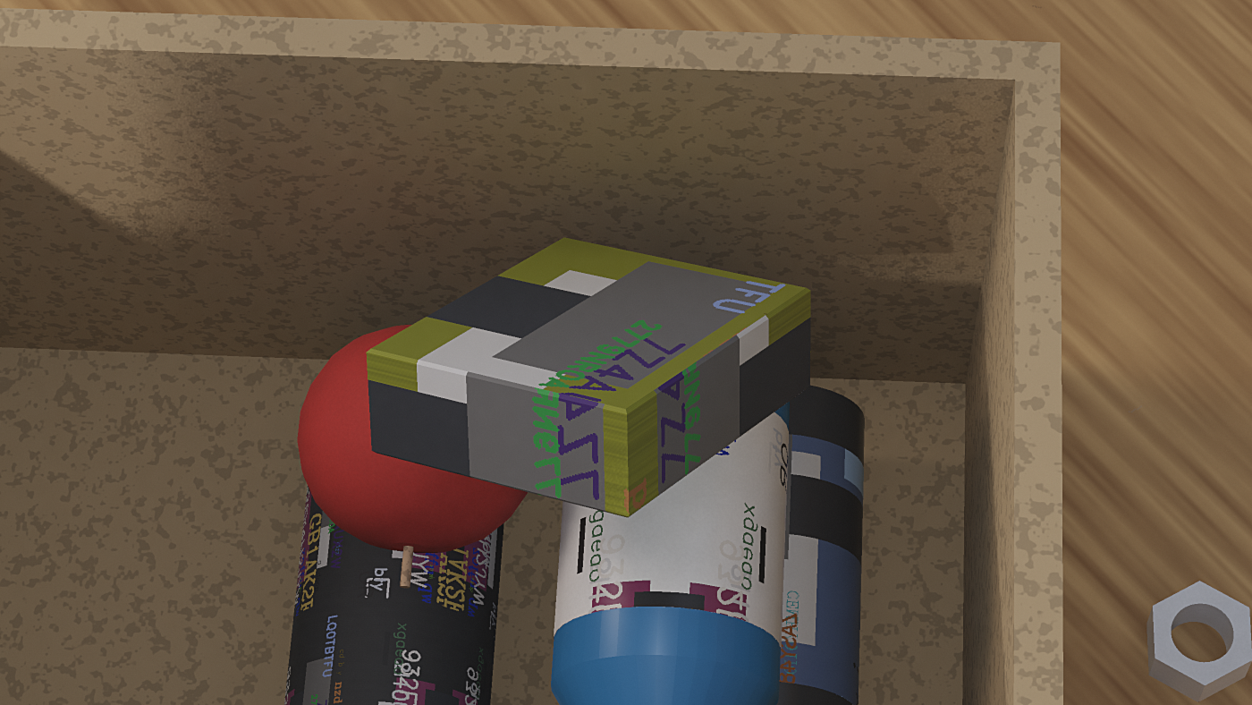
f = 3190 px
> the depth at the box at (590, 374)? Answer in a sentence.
I'd say 28.3 in.
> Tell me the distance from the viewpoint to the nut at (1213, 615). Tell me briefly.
33.7 in from the camera.
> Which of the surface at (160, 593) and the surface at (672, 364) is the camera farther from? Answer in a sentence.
The more distant is the surface at (160, 593).
